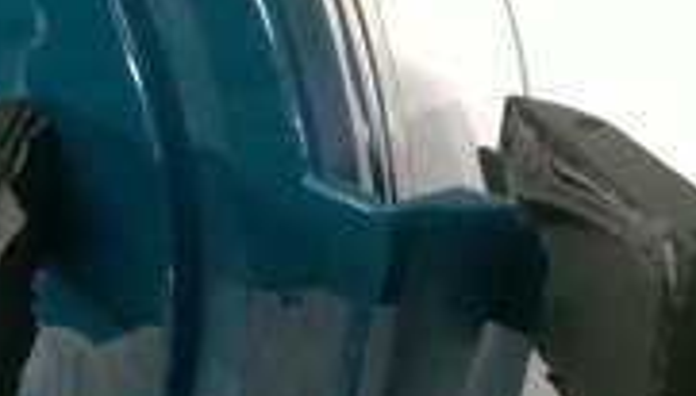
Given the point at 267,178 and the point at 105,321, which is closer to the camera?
the point at 267,178

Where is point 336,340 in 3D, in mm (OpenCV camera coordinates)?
(-1, 11, 68)

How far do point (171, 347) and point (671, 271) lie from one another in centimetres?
4.4

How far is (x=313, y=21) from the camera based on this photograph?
0.068 meters

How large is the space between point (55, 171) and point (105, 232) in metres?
0.011

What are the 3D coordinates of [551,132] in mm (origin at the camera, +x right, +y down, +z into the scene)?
(20, -7, 90)

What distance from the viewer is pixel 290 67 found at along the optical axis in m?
0.066

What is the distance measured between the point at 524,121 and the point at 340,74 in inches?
1.23

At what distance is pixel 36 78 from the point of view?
0.298 ft

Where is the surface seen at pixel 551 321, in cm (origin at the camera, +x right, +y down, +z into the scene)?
(1.9, 1.2, 8.8)

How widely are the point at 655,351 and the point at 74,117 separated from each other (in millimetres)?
58

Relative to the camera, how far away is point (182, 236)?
77 mm

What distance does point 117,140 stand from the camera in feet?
0.265

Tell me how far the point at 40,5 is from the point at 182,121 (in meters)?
0.026

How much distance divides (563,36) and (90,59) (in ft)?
0.401

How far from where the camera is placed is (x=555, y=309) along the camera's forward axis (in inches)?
3.43

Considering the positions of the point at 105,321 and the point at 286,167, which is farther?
the point at 105,321

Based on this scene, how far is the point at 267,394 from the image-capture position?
0.250ft

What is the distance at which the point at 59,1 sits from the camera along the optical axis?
8.4 centimetres

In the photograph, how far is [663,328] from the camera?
0.236 ft
